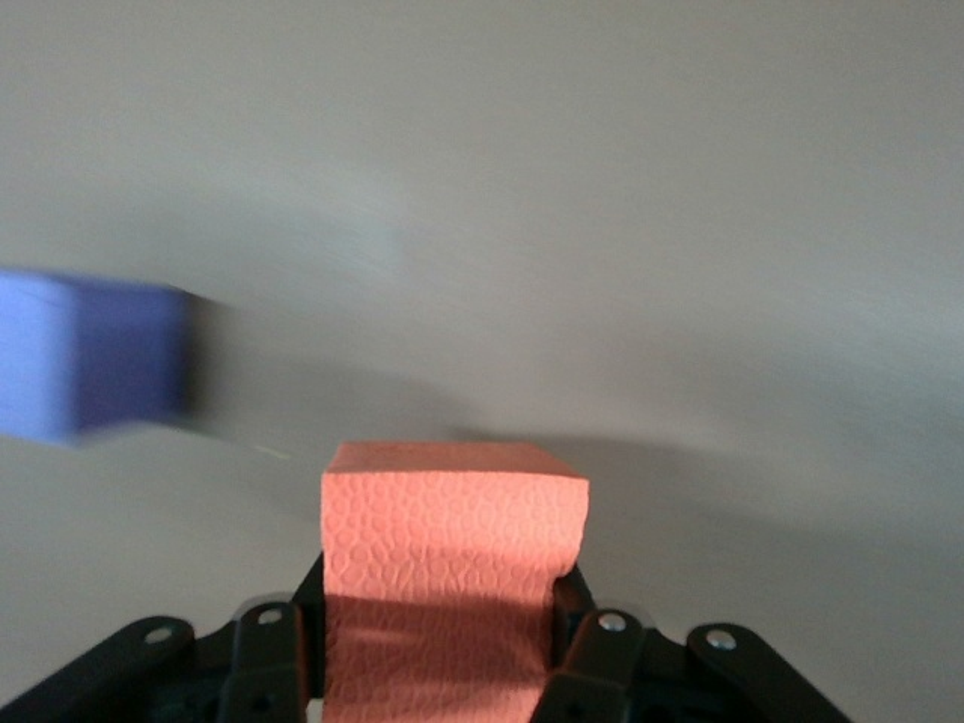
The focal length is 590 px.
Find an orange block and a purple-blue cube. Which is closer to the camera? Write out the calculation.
Orange block: at (449, 538), depth ≈ 12.8 cm
Purple-blue cube: at (92, 347), depth ≈ 21.1 cm
Depths: 12.8 < 21.1
Closer to the camera: orange block
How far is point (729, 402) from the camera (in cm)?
21.6
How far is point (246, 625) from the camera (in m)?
0.111
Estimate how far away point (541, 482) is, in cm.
13.2
